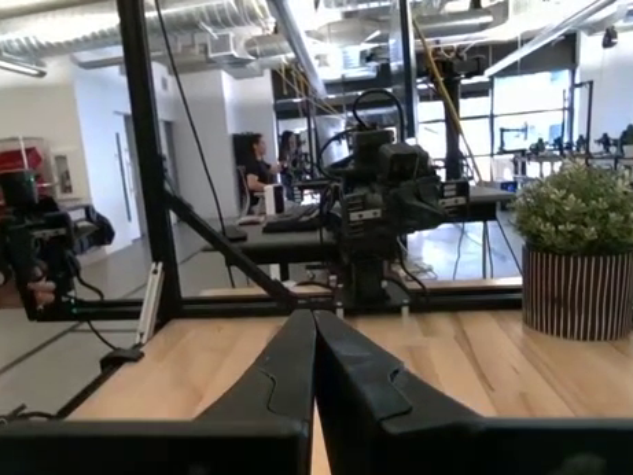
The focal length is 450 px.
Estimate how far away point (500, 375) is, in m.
0.521
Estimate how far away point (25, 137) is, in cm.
493.2
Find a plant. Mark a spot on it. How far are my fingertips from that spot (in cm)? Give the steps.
Where the fingertips would meet: pixel (317, 327), depth ≈ 10.9 cm
Plant: pixel (584, 214), depth ≈ 55.2 cm
Forward = object depth - fingertip depth = 55.2 - 10.9 = 44.3 cm
Right of the fingertips ≈ 37.6 cm
Down from the fingertips ≈ -6.3 cm
Straight-line distance = √(forward² + right² + down²) = √(44.3² + 37.6² + (-6.3)²) = 58.4 cm
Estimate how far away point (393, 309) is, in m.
0.748
